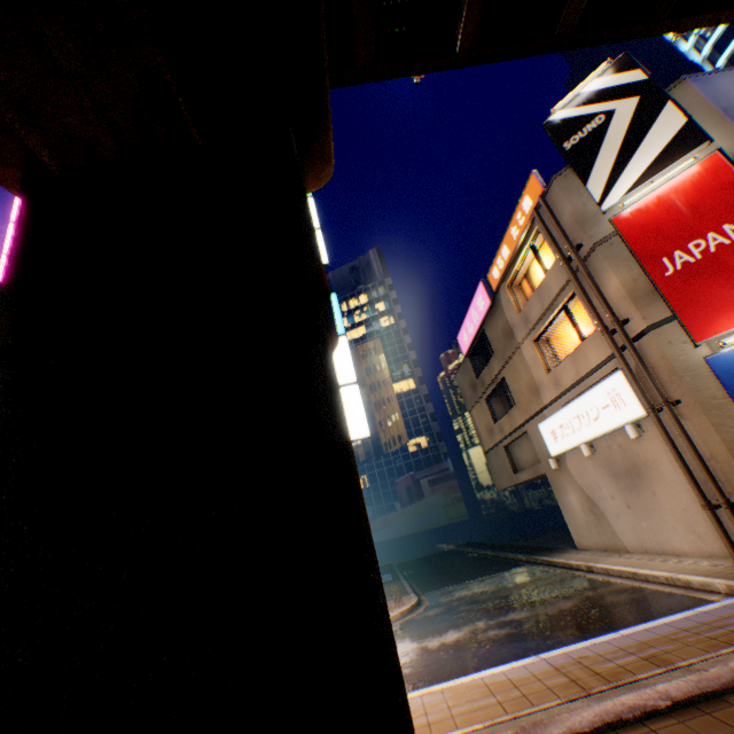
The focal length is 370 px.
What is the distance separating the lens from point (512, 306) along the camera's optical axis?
16859mm

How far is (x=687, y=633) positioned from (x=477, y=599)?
25.2 ft

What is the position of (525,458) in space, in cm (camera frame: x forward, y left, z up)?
(1950, -844, -484)

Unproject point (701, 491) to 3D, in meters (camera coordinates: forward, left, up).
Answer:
(9.11, -8.30, -3.09)

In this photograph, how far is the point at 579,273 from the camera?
39.5 ft

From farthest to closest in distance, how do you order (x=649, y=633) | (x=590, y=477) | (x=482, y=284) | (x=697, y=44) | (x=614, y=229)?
(x=697, y=44) > (x=482, y=284) > (x=590, y=477) > (x=614, y=229) > (x=649, y=633)

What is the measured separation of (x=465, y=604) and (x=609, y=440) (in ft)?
23.9

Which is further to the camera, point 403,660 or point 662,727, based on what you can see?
point 403,660

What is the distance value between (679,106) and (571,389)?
8.90 metres

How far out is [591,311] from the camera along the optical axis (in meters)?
11.4

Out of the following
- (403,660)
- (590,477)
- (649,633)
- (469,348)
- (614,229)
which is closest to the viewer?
(649,633)

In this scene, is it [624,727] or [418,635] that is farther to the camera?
[418,635]

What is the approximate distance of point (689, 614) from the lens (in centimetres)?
643

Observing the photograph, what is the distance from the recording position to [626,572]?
10.4m

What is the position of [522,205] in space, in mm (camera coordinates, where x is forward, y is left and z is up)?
(14109, -5974, 6195)

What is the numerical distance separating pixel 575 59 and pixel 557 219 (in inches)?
1959

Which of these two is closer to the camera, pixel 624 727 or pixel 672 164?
pixel 624 727

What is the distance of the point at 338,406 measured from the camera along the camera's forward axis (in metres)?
3.17

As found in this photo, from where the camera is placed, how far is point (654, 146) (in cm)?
1036

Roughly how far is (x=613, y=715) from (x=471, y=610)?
8228mm

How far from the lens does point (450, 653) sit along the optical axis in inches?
321

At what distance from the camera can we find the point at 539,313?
14.8 m

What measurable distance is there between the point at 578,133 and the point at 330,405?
45.3 ft
